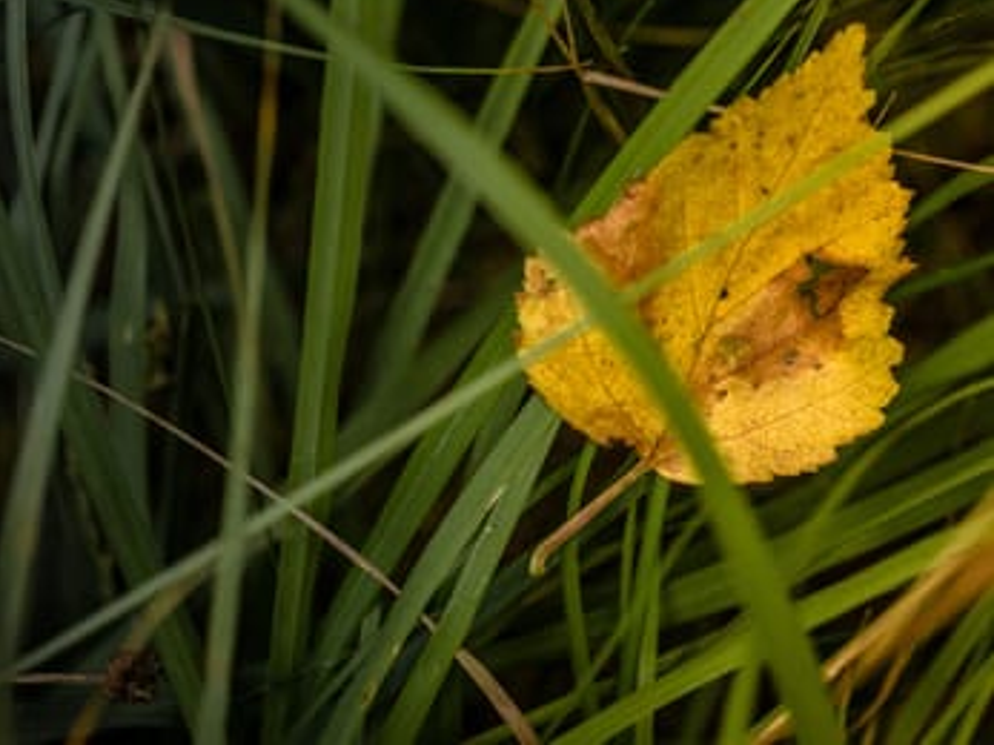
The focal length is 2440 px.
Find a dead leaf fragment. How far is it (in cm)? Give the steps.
Location: (754, 290)
Endpoints: (640, 451), (863, 32)
Span in the image = sqrt((863 - 640)^2 + (451 - 32)^2) = 475 px
Actual span: about 4.7 cm
Distance = focal length * actual span / span in the image = 2440 * 4.7 / 475 = 24.1 cm
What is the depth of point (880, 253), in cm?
23.7
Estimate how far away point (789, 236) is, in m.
0.241
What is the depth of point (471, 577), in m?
0.243
